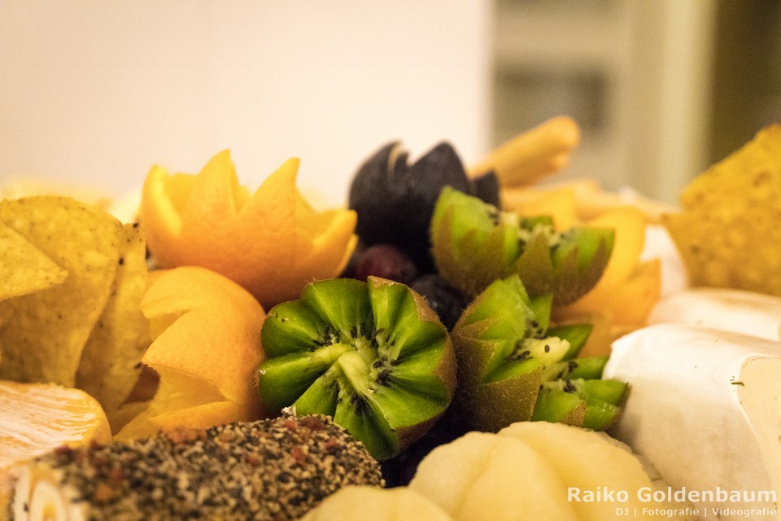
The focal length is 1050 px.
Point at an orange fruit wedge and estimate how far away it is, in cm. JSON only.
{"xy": [246, 228], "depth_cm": 28.5}
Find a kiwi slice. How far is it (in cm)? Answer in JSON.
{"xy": [360, 360], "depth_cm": 25.5}
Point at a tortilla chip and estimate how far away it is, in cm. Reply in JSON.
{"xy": [118, 330], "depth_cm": 28.4}
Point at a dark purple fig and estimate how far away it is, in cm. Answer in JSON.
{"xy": [408, 197], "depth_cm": 33.4}
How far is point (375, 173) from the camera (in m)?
0.343
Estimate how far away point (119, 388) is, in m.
0.284
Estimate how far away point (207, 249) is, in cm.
28.7
